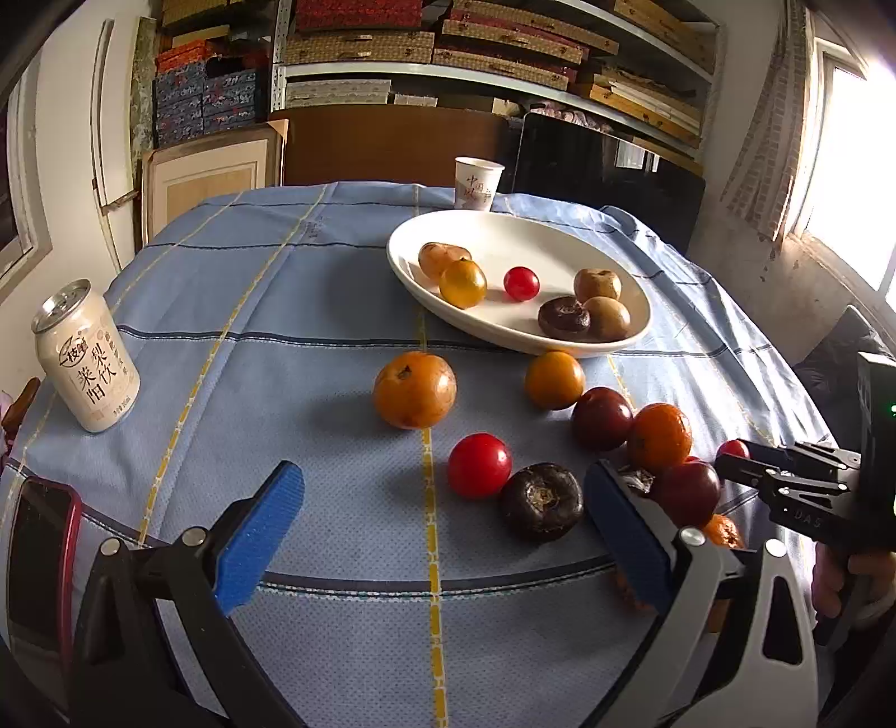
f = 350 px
Input: The small red fruit at (689,489) is where the paper cup has to end up. Which way does it move, left or right?
Output: right
Input: Fingers open to 50 millimetres. Is the small red tomato at (480,463) too wide for them? Reply YES or NO.
Output: NO
Input: Which way must the white oval plate at (499,243) move to reach the small red fruit at (689,489), left or right?
Output: right
Input: To move the small red tomato at (480,463) onto the spot where the white oval plate at (499,243) is, which way and how far in camera left/right, up/down and forward/back?
Output: right by 49 millimetres / up by 195 millimetres / forward by 232 millimetres
Input: Against the small red fruit at (689,489), is the white oval plate at (499,243) nearer to or farther from the camera? Reply closer or farther.
Output: farther
Input: The small red tomato at (480,463) is the target. Does the paper cup need to go farther from the camera or closer to it to reach it? Answer with one word.
Output: closer
Input: To get to the paper cup, does the small red tomato at (480,463) need to travel up or down in the frame?
Output: up
Input: Where is the white oval plate at (499,243) vertically in the frame compared to the small red fruit at (689,489), up or down?
Output: up
